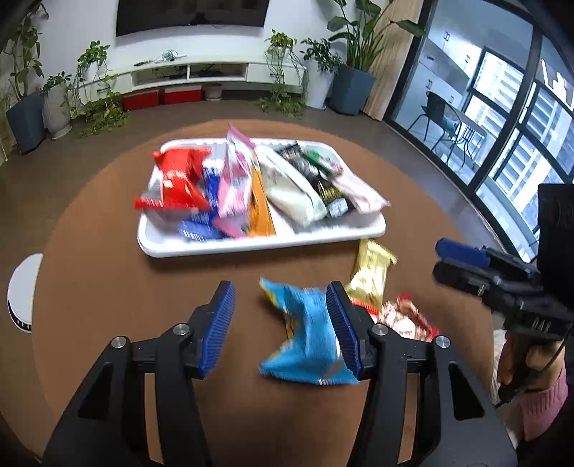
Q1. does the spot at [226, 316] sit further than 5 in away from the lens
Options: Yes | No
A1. No

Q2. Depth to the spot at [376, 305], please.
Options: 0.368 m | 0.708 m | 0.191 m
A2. 0.191 m

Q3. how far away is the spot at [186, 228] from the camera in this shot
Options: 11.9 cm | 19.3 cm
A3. 19.3 cm

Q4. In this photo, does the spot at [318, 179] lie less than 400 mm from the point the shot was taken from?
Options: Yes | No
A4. Yes

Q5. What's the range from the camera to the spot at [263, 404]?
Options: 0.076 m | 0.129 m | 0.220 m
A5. 0.129 m

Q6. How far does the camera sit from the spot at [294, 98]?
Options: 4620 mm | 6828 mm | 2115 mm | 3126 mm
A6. 2115 mm

